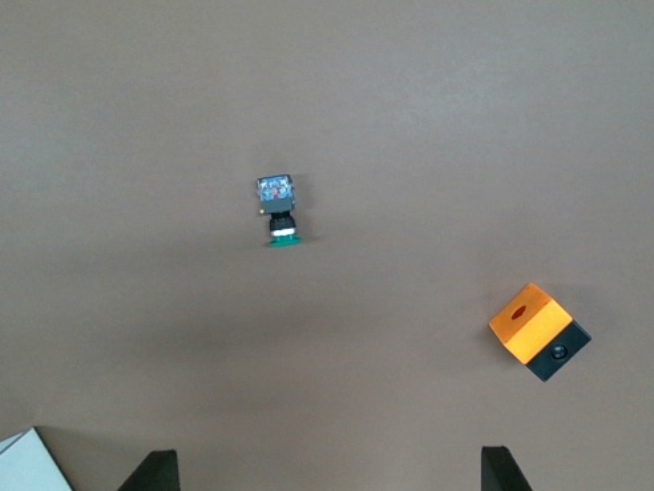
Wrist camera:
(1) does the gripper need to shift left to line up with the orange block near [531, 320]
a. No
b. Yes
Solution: a.
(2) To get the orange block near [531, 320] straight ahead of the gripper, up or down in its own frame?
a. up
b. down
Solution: b.
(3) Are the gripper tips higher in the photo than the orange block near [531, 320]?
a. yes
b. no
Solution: b.
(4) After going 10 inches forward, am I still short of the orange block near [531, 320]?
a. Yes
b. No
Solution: a.
